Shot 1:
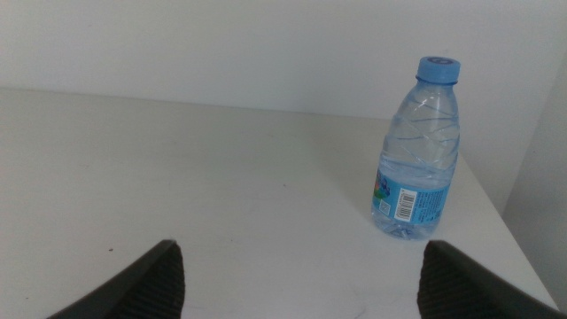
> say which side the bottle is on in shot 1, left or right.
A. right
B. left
A.
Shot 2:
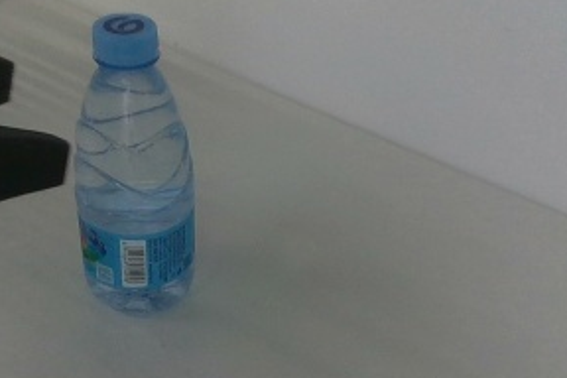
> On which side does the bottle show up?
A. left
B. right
A.
